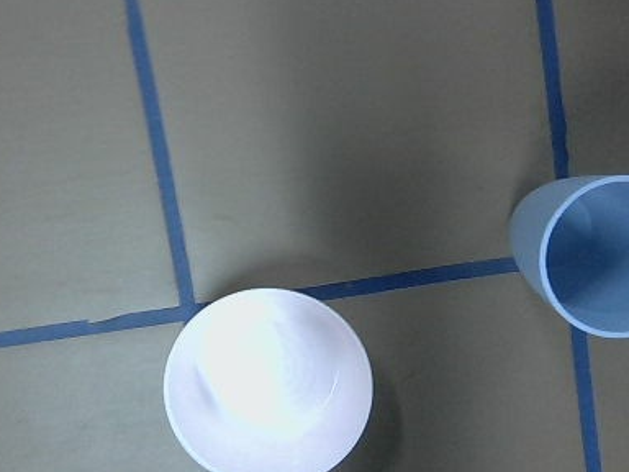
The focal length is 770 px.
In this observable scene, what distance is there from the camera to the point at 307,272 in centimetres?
47.4

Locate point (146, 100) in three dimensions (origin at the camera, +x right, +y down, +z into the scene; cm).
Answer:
(-10.0, -8.0, 45.3)

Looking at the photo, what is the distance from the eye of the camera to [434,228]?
469 millimetres

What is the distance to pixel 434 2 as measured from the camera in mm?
444

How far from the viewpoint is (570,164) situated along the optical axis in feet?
1.52

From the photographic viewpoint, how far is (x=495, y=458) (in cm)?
49.7

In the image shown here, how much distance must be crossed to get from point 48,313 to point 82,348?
3.0 centimetres

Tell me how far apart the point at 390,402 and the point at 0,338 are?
24.9 centimetres

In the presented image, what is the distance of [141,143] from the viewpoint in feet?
1.50

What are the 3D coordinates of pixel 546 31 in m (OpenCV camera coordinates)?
(0.135, -0.119, 0.448)

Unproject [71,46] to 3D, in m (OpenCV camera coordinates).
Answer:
(-0.143, -0.111, 0.447)

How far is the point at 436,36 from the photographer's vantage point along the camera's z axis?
44.8 cm

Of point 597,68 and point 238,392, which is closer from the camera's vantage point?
point 597,68

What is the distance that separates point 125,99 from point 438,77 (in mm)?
186

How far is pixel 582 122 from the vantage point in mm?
458

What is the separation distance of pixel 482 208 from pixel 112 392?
25.8cm

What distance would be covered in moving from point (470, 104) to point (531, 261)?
112 millimetres

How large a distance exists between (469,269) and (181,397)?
19.1cm

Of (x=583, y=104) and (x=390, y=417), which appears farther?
(x=390, y=417)

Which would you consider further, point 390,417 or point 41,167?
point 390,417

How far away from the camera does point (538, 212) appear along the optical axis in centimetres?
40.2
